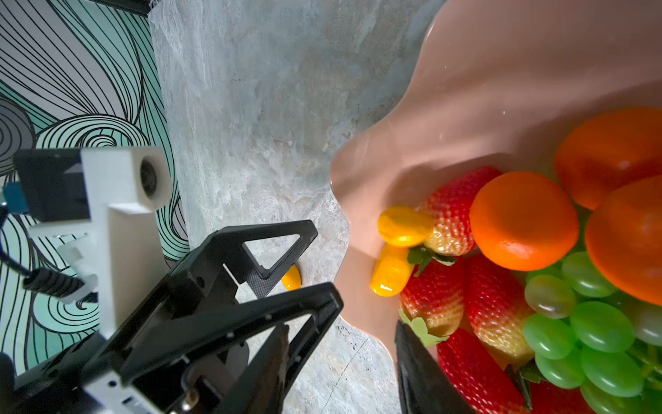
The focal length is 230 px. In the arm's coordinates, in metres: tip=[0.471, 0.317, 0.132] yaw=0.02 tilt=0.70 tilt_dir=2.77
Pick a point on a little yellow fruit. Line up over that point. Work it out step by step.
Little yellow fruit: at (391, 273)
Going straight down, the gripper lands at: (410, 265)
Offset right in the image ≈ -0.010 m
Offset up in the image ≈ -0.008 m
Image right, in the arm's axes = (cos(yaw), sin(yaw)) = (cos(0.02), sin(0.02)) = (1.000, 0.020)
Image up, in the arm's axes = (-sin(yaw), cos(yaw)) = (-0.020, 1.000)
Move = offset right × image right + offset up × image up = -0.010 × (1.000, 0.020) + (-0.008) × (-0.020, 1.000) = (-0.010, -0.008) m
Goal = tip + move = (0.471, 0.317) + (-0.010, -0.008) = (0.461, 0.309) m
Length of the move = √((-0.010)² + (-0.008)²) = 0.013 m
Lined up already (within 0.02 m)? 0.013 < 0.02, so yes
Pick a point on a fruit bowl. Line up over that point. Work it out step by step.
Fruit bowl: at (522, 66)
Going straight down, the gripper lands at: (410, 265)
Offset right in the image ≈ 0.045 m
Offset up in the image ≈ 0.105 m
Image right, in the arm's axes = (cos(yaw), sin(yaw)) = (cos(0.02), sin(0.02)) = (1.000, 0.020)
Image up, in the arm's axes = (-sin(yaw), cos(yaw)) = (-0.020, 1.000)
Move = offset right × image right + offset up × image up = 0.045 × (1.000, 0.020) + 0.105 × (-0.020, 1.000) = (0.043, 0.106) m
Goal = tip + move = (0.471, 0.317) + (0.043, 0.106) = (0.514, 0.423) m
Length of the move = √(0.043² + 0.106²) = 0.114 m
Lined up already (within 0.02 m)? 0.114 ≥ 0.02, so no
